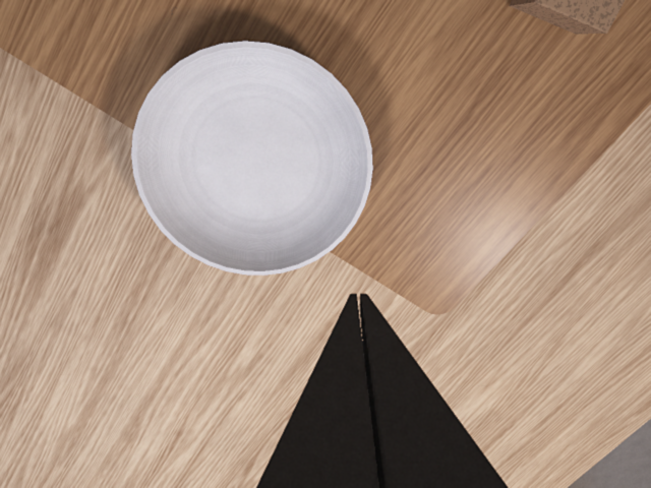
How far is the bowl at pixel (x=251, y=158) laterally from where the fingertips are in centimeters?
5.8 cm to the left.
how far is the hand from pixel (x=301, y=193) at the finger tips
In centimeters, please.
18.5 cm.
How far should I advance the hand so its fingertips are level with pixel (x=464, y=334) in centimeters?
17.9 cm.
